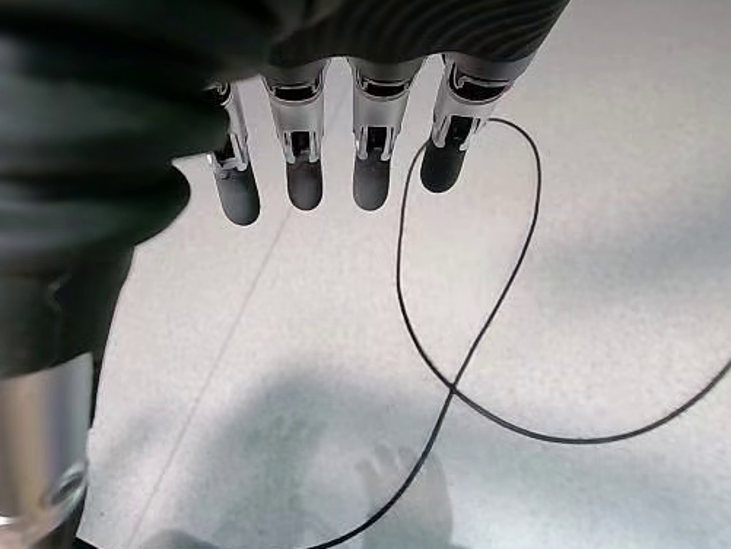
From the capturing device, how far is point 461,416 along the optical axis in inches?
19.81

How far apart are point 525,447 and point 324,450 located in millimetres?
213

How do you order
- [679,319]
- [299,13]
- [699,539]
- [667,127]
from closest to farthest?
[299,13] → [699,539] → [679,319] → [667,127]

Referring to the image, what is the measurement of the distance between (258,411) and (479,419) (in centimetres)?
25.1

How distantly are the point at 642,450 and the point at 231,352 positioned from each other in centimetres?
46.4

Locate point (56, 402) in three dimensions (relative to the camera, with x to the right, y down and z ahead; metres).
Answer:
(-0.043, 0.018, 0.059)

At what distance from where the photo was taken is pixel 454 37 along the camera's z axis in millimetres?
92

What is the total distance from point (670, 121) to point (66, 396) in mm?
804

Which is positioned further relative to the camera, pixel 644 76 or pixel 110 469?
pixel 644 76

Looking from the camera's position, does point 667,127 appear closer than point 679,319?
No

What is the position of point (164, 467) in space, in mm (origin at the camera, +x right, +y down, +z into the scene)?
(-233, 224, 497)

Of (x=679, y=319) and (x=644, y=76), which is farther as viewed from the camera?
(x=644, y=76)

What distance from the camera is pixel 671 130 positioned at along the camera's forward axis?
0.673 m

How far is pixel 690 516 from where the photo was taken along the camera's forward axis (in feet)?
1.404

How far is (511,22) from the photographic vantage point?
0.091m

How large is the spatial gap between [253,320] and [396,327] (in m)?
0.188

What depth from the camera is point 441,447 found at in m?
0.488

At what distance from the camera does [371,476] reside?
0.474 m

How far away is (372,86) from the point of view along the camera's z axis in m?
0.138

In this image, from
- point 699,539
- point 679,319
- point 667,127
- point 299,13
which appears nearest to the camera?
point 299,13

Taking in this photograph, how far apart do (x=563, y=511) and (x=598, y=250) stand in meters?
0.312

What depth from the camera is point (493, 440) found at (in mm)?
487

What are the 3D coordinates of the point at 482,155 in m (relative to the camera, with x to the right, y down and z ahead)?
(0.168, -0.170, 0.695)
